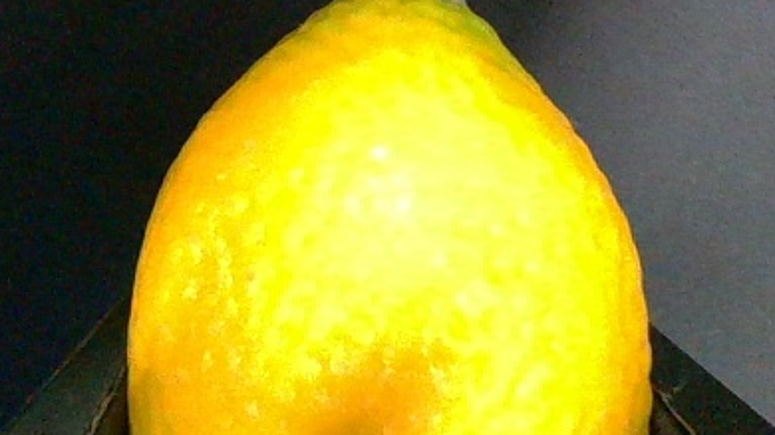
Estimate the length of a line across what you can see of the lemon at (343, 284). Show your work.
Physical size: about 5.0 cm
Edges: (136, 284), (642, 284)
Size in pixels = 642 - 136 = 506 px
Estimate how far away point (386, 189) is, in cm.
6.7
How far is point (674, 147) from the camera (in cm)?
16.0
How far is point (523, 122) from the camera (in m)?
0.073
